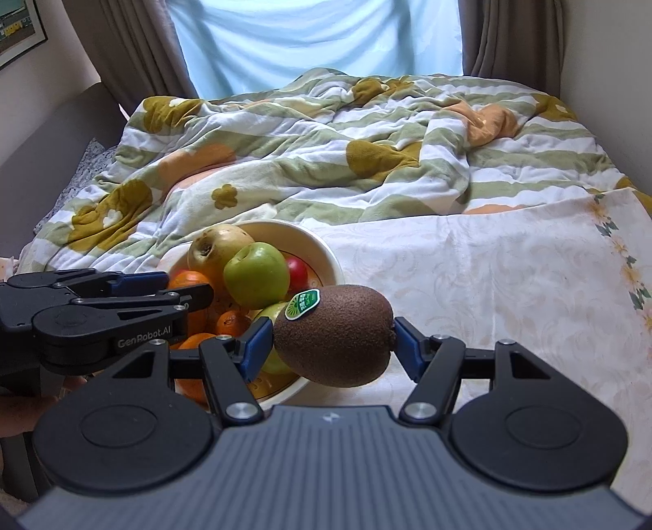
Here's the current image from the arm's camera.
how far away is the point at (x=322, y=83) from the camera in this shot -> around 99.4cm
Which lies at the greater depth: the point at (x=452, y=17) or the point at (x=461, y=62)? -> the point at (x=461, y=62)
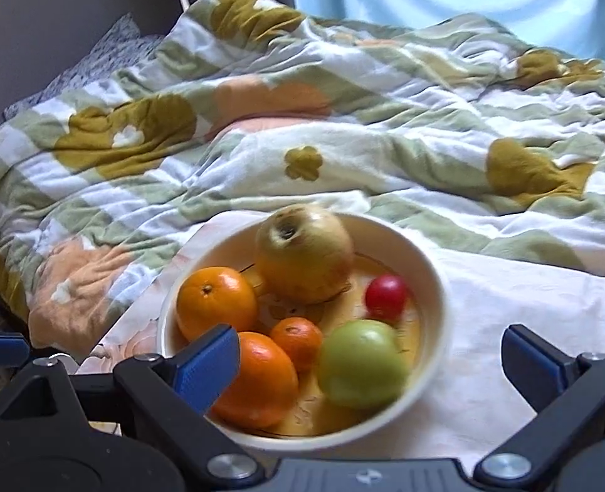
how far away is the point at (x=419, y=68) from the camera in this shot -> around 86.9cm
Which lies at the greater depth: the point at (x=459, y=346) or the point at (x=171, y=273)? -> the point at (x=171, y=273)
